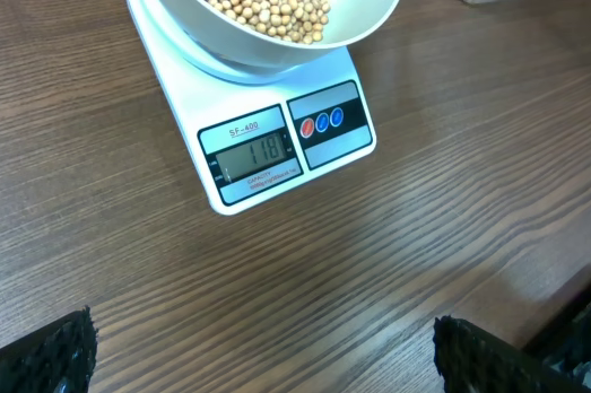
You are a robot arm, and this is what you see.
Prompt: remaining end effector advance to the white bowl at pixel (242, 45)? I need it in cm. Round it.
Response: Roughly 14 centimetres.

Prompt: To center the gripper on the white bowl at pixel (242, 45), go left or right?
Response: Left.

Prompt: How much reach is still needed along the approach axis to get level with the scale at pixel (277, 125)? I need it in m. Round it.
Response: Roughly 0.19 metres.

